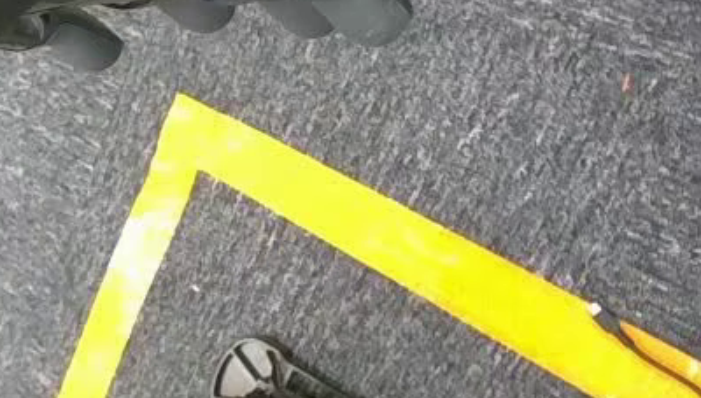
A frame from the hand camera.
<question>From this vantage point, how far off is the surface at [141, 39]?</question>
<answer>Around 726 mm.</answer>
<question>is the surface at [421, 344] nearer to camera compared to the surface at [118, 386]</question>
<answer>Yes.</answer>
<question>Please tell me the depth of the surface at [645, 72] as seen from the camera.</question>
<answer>I'd say 554 mm.</answer>
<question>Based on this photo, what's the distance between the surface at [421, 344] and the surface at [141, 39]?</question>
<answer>About 393 mm apart.</answer>
